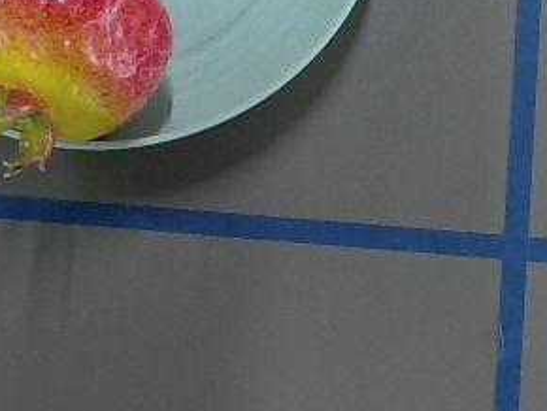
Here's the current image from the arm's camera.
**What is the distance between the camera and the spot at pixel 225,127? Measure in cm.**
36.3 centimeters

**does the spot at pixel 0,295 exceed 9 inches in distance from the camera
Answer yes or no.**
Yes

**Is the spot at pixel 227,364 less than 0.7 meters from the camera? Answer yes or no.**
Yes

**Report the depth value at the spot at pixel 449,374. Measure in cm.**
35.6 centimeters

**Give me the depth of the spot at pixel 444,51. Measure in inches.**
14.4 inches

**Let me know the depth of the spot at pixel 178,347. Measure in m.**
0.356 meters

